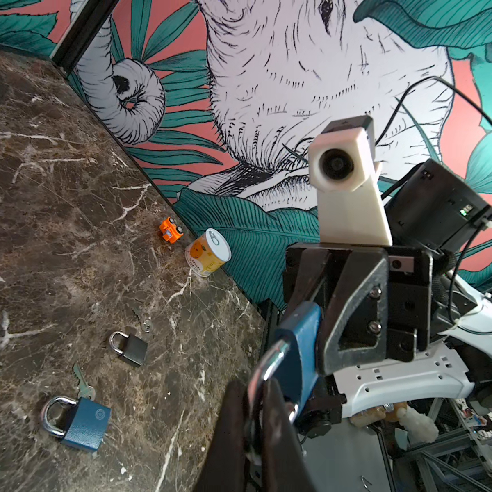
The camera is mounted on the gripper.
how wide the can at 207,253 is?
About 9.0 cm
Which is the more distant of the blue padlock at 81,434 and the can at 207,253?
The can
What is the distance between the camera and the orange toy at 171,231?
About 54.1 cm
